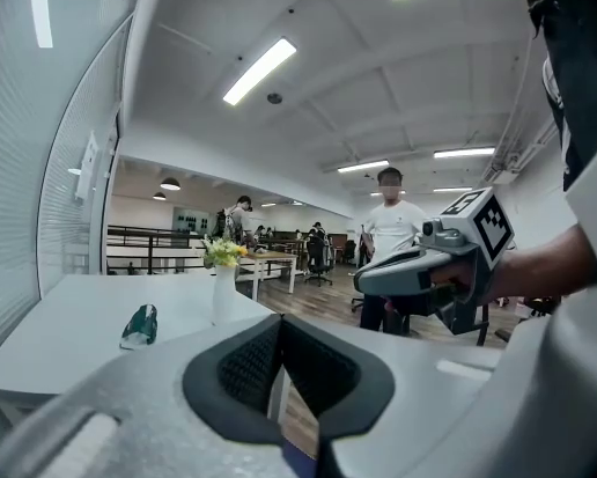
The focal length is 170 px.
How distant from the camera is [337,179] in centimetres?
580.5

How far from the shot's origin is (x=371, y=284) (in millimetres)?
171

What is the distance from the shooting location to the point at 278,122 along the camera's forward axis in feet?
11.402

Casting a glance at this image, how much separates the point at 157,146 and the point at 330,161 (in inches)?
177.27

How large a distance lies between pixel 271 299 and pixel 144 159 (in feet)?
10.551

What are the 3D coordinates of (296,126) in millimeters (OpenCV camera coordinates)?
(4, -2623, 3620)

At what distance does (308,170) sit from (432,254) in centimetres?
522.0

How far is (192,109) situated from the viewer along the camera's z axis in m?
2.481

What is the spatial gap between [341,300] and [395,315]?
312.5 cm

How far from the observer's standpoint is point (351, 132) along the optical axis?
3665 millimetres

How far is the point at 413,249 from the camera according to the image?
0.715 ft

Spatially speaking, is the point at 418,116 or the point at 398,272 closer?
the point at 398,272

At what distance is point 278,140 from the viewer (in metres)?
4.069

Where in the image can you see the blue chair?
(297,463)

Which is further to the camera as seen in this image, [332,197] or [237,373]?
[332,197]

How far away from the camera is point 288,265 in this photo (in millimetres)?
4397

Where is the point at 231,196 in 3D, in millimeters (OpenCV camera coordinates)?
(-2077, -1345, 5096)

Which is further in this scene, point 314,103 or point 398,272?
point 314,103
